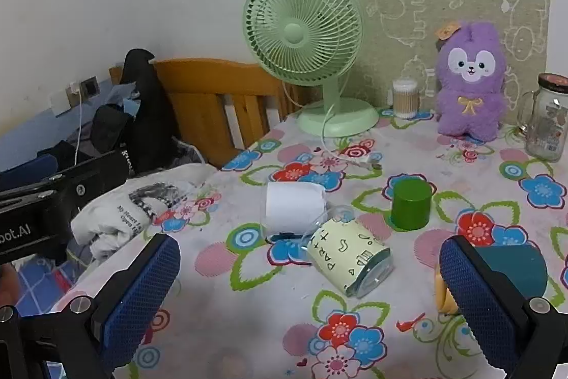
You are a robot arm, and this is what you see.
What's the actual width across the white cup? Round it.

roughly 7 cm

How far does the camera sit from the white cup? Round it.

roughly 35 cm

